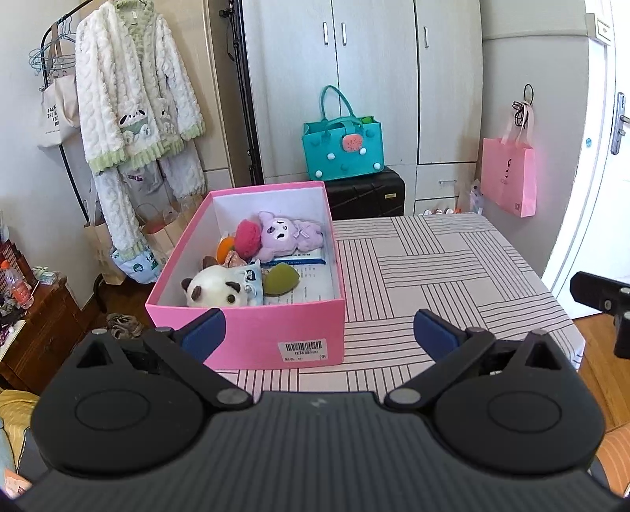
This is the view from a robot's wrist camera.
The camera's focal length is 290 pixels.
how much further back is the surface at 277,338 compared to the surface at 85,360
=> 21.9 centimetres
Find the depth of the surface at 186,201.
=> 117.2 centimetres
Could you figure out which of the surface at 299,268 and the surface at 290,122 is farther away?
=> The surface at 290,122
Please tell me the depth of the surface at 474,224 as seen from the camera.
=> 55.7 centimetres
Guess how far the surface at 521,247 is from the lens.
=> 100.2 centimetres
